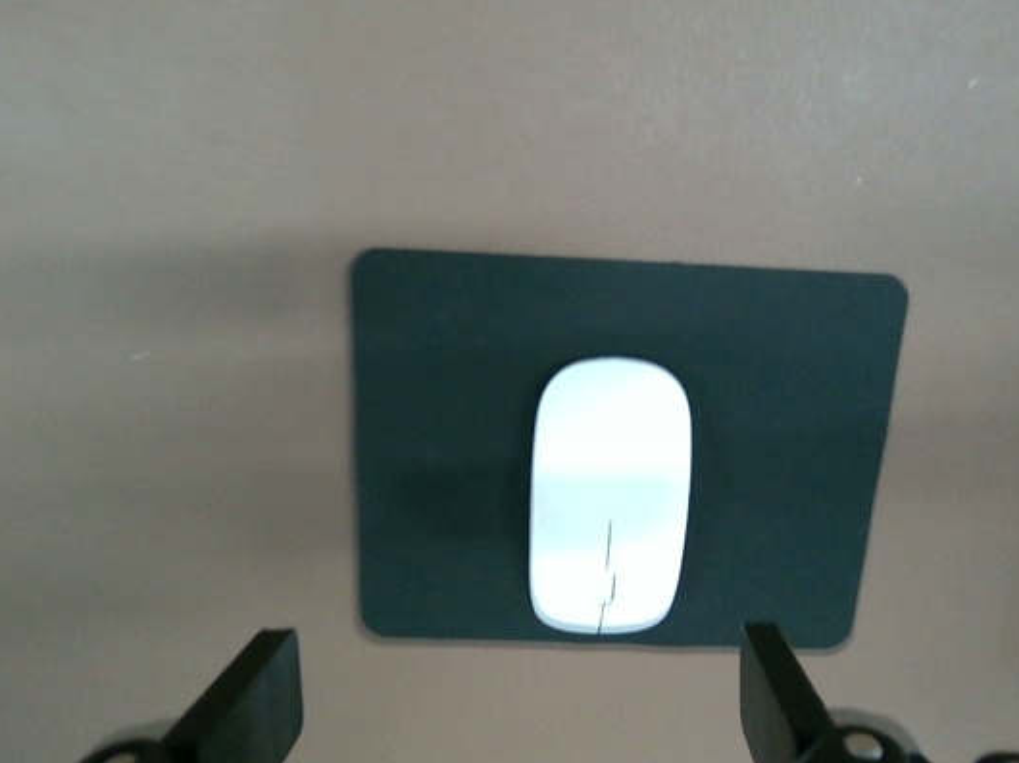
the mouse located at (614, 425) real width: 62 millimetres
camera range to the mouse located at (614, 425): 284 millimetres
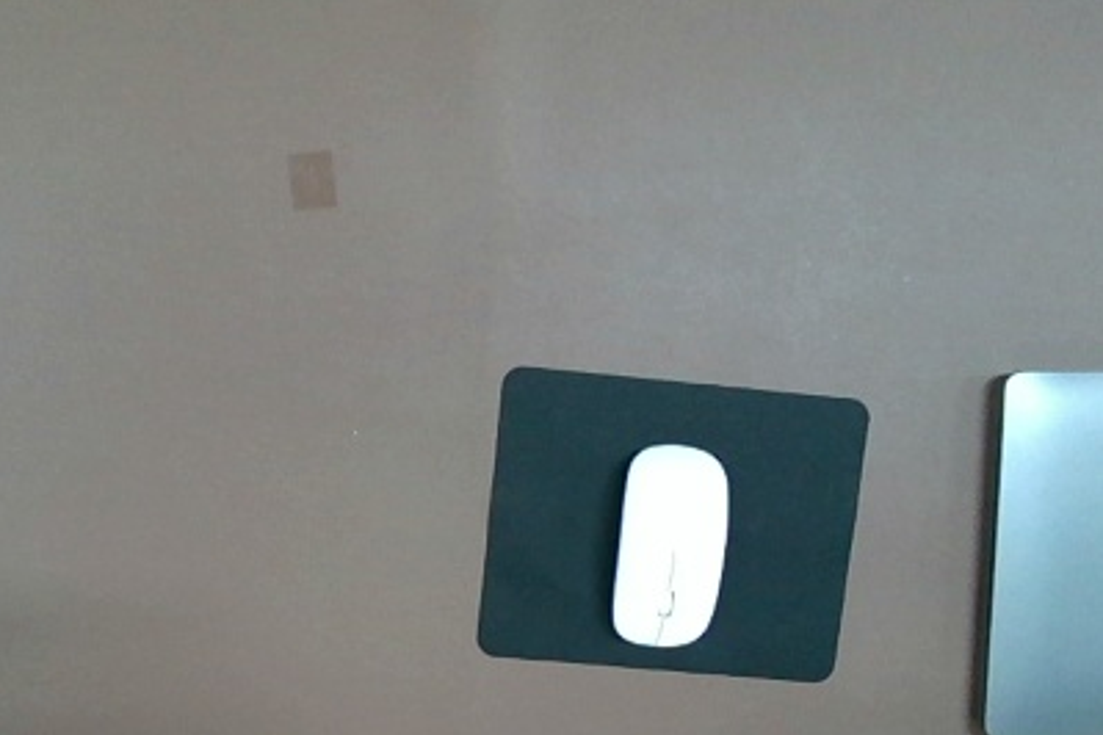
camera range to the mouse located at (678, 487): 592 millimetres
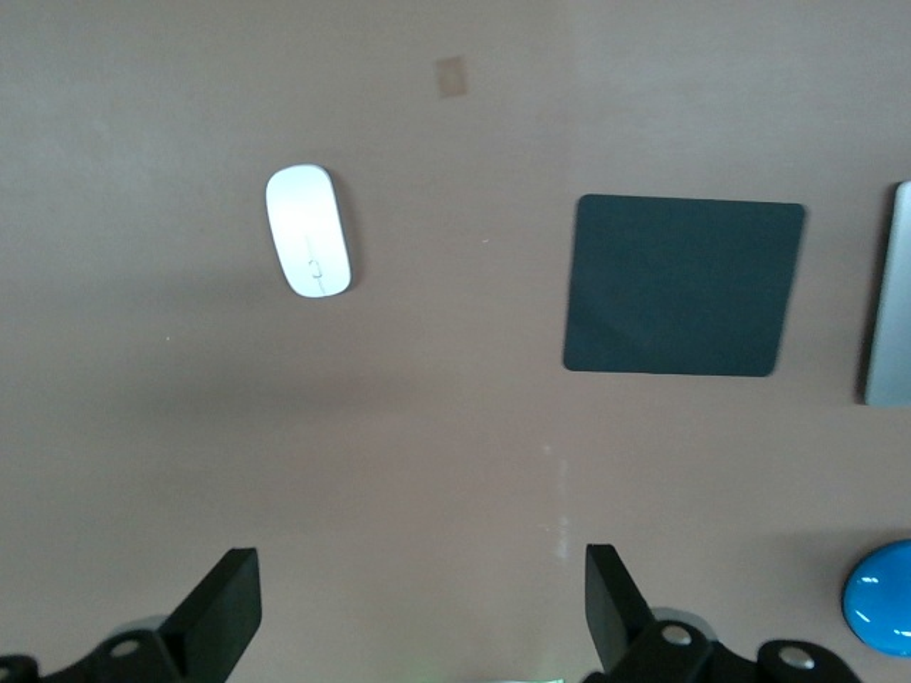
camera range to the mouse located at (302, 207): 473 millimetres
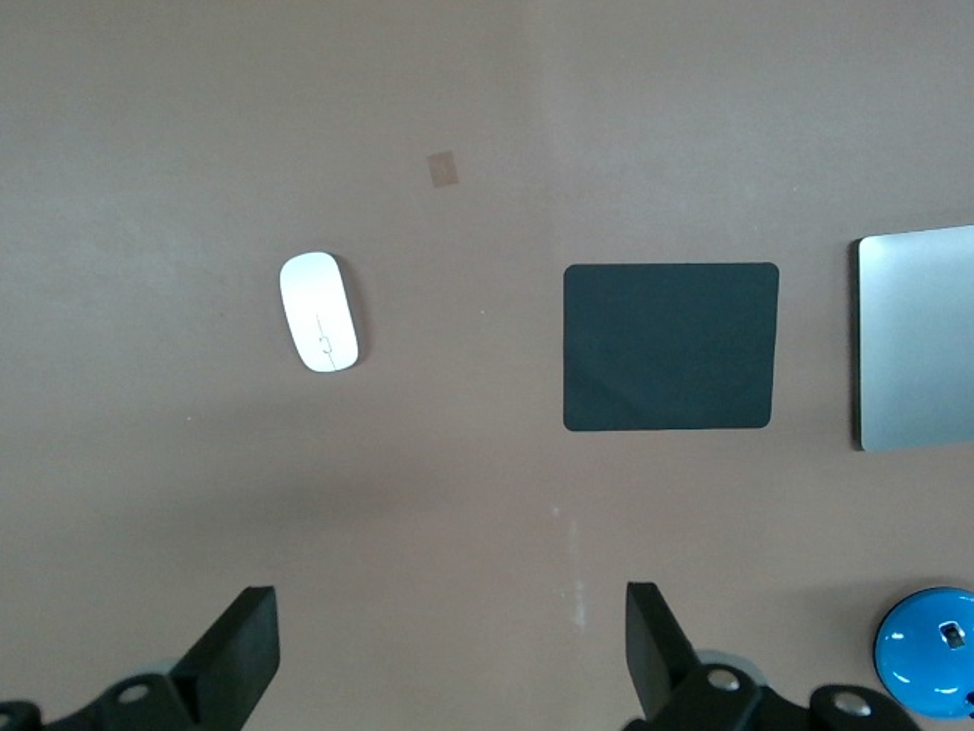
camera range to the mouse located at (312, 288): 554 millimetres
